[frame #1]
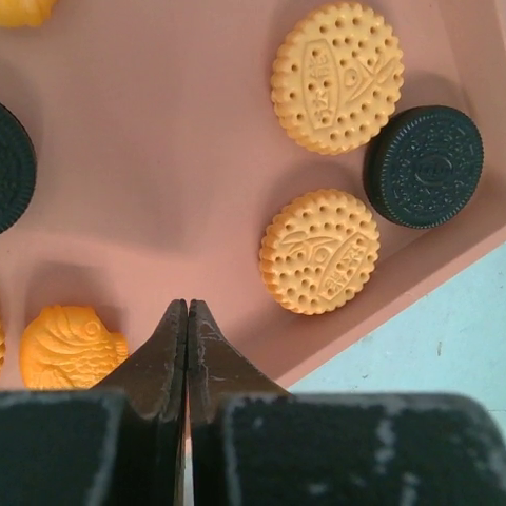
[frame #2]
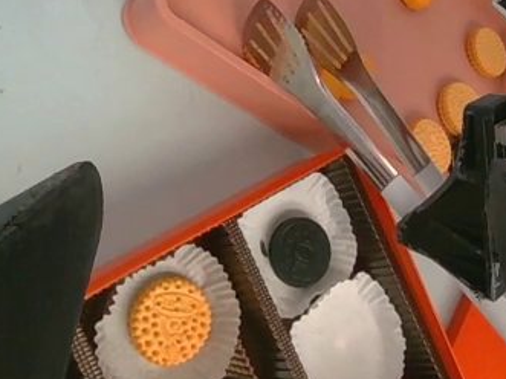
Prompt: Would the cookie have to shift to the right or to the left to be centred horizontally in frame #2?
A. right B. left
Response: A. right

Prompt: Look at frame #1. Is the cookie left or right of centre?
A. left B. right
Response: B. right

